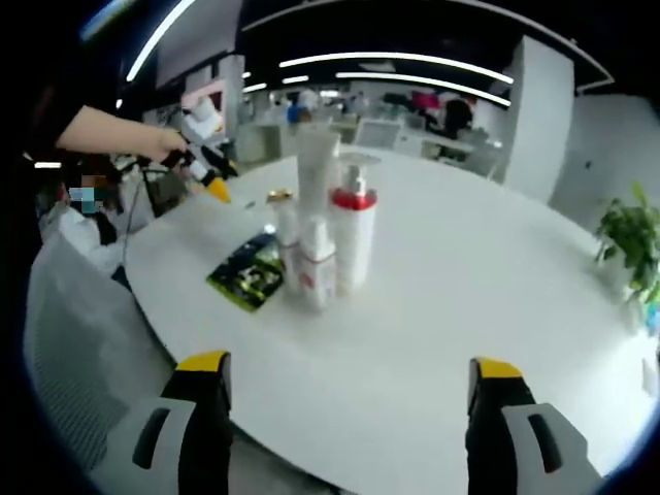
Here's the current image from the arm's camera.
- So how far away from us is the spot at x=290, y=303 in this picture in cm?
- 25.8 cm.
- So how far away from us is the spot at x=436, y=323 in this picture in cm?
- 24.1 cm.
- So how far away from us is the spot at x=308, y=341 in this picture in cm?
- 21.9 cm.
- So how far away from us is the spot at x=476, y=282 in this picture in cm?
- 29.7 cm.
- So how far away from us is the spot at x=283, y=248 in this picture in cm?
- 21.7 cm.
